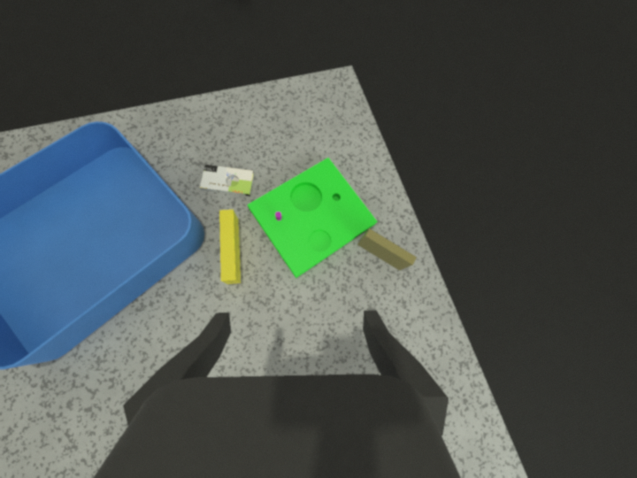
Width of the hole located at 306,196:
4.9 cm
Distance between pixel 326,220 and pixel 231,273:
15.8 cm
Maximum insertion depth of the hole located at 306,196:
1.1 cm
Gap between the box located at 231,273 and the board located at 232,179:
3.9 cm
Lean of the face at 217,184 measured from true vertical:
89 deg
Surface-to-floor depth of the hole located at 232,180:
0.8 cm
